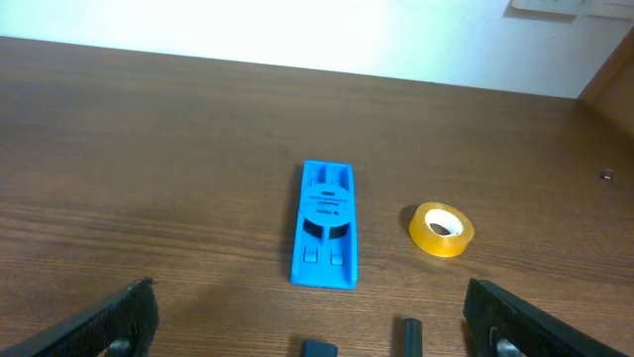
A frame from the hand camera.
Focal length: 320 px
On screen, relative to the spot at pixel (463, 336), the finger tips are higher.
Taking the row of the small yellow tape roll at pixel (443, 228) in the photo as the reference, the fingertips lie below it.
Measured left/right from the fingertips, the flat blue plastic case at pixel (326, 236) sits 1.0cm right.
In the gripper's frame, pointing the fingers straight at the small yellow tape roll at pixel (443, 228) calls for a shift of 12.8cm right and 10.9cm down.
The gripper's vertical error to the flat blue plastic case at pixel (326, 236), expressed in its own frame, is 9.1cm down.
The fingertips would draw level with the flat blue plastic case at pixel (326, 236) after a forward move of 16.1cm.
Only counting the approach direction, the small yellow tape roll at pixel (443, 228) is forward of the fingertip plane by 20.0cm.
